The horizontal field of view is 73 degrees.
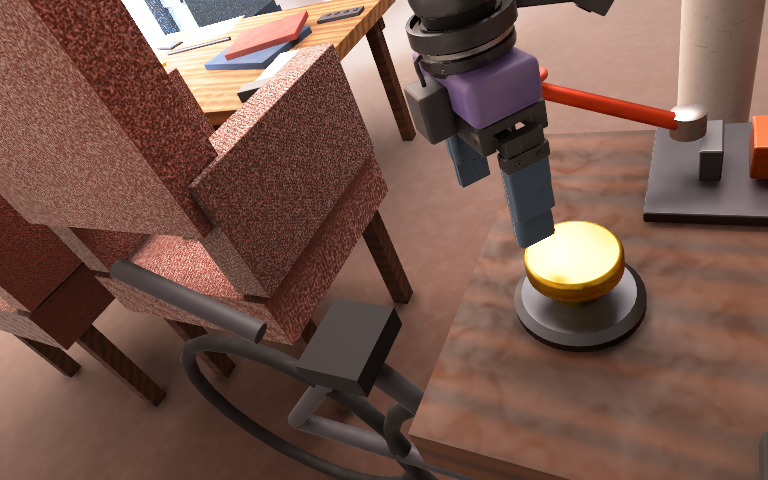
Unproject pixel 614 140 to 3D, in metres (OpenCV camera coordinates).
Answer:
(0.256, -0.111, 0.581)

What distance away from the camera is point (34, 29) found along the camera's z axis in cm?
67.8

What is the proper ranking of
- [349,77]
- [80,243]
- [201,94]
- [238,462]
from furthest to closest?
[349,77] → [201,94] → [238,462] → [80,243]

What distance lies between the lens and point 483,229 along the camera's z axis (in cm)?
176.6

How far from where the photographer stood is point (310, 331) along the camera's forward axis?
121.1 cm

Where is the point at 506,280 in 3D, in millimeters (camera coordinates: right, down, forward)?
(113, 37, 484)

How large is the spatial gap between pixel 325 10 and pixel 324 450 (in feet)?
5.23

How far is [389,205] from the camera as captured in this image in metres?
2.04

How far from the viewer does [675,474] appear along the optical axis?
326mm

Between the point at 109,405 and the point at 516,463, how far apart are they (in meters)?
1.73

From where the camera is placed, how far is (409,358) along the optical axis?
4.843 feet

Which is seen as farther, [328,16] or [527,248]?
[328,16]

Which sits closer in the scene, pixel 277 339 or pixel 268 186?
pixel 268 186

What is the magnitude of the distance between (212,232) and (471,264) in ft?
3.09

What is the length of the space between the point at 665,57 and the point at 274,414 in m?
2.06

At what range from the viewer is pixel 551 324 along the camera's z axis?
1.370 feet

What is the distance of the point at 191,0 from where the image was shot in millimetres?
2600

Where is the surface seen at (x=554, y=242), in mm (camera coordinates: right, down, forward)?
(136, 2, 417)

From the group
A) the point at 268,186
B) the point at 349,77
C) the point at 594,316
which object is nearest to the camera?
the point at 594,316

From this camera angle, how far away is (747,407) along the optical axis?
341 millimetres

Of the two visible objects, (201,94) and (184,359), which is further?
(201,94)

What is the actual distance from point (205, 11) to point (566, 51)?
5.941 ft

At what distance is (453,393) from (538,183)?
0.591 ft
